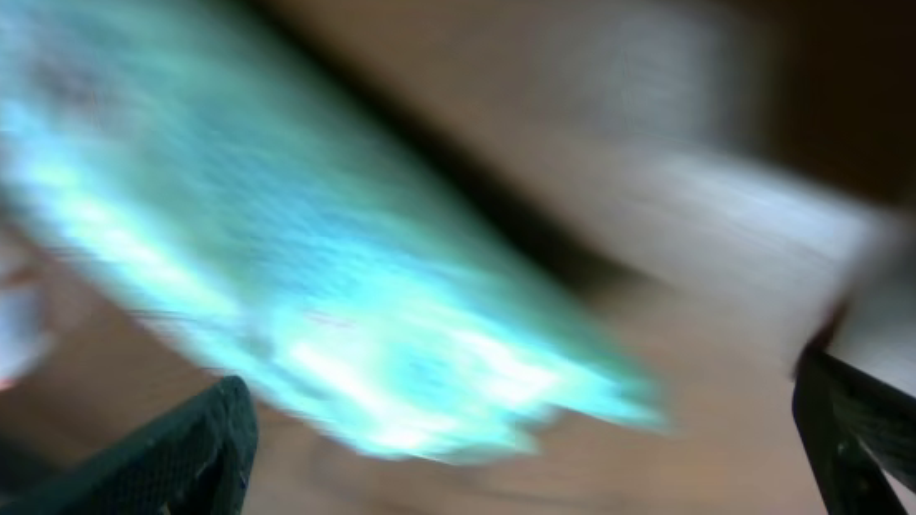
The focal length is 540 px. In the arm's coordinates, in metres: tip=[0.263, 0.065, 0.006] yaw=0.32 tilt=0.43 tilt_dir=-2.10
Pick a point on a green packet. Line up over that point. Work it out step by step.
Green packet: pixel (421, 363)
Spot straight below the gripper: (523, 374)
Gap right in the picture ≈ -0.019 m
Gap up in the picture ≈ -0.001 m
Picture right, in the arm's axes = (cos(yaw), sin(yaw)) = (cos(0.32), sin(0.32)) = (0.949, 0.315)
Picture up, in the arm's axes = (-sin(yaw), cos(yaw)) = (-0.315, 0.949)
Move = gap right × picture right + gap up × picture up = -0.019 × (0.949, 0.315) + (-0.001) × (-0.315, 0.949) = (-0.018, -0.007) m
Goal = tip + move = (0.263, 0.065) + (-0.018, -0.007) = (0.245, 0.058) m
Length of the move = √((-0.018)² + (-0.007)²) = 0.019 m
Already lined up (within 0.02 m)? 0.019 < 0.02, so yes
